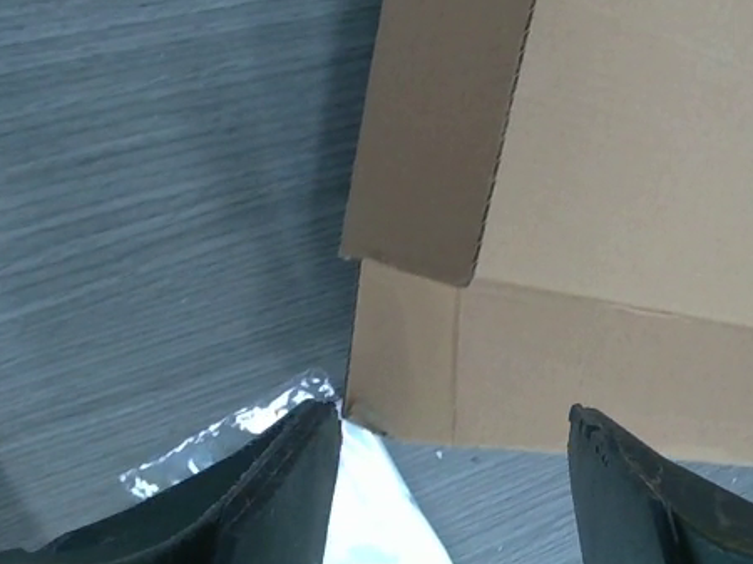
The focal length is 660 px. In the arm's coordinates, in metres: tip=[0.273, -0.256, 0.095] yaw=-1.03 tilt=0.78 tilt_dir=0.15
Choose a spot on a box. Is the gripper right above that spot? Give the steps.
Box: pixel (678, 183)
Where the gripper would land: (369, 358)
Offset right in the image: about 0.121 m
Offset up in the image: about 0.060 m
Image right, in the arm's axes = (cos(yaw), sin(yaw)) = (cos(-1.03), sin(-1.03)) = (0.515, -0.857)
Image up, in the arm's axes = (-sin(yaw), cos(yaw)) = (0.857, 0.515)
Move = offset right * image right + offset up * image up = 0.121 * (0.515, -0.857) + 0.060 * (0.857, 0.515) = (0.114, -0.073) m
New position = tip + move = (0.273, -0.256) + (0.114, -0.073) = (0.387, -0.329) m
Distance to move = sqrt(0.114^2 + (-0.073)^2) = 0.135 m
Lined up (within 0.02 m)? 0.135 >= 0.02, so no
